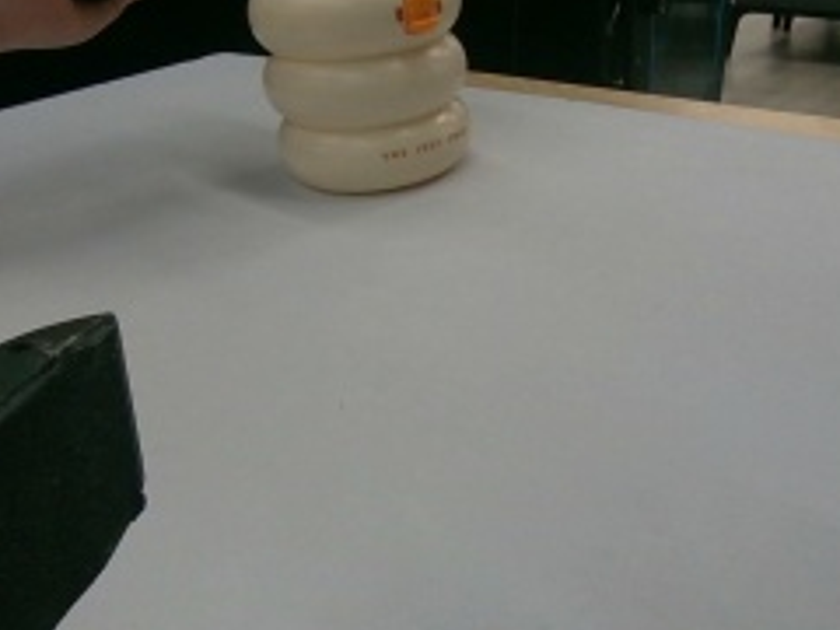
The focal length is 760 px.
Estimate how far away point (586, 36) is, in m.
1.567
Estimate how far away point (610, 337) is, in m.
0.257
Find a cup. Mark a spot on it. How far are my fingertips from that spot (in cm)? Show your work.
Where the fingertips would meet: at (517, 398), depth: about 11.2 cm
Cup: at (369, 64), depth: about 34.9 cm
Ahead = object depth - fingertip depth = 34.9 - 11.2 = 23.7 cm
Right of the fingertips: about -4.9 cm
Down from the fingertips: about -13.9 cm
Straight-line distance = sqrt(ahead^2 + right^2 + down^2) = sqrt(23.7^2 + (-4.9)^2 + (-13.9)^2) = 27.9 cm
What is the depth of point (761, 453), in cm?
20.3
